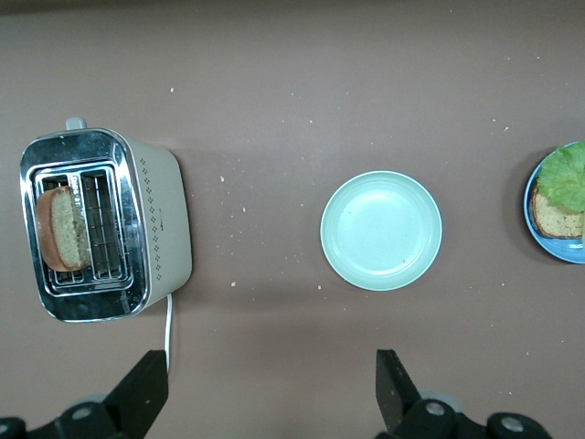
Input: Should a planner that only sees the left half of the picture be able to grasp the toaster?
Output: yes
Input: When listing objects in order starting from the image's left edge, does the toaster come before or after the gripper?
Output: before
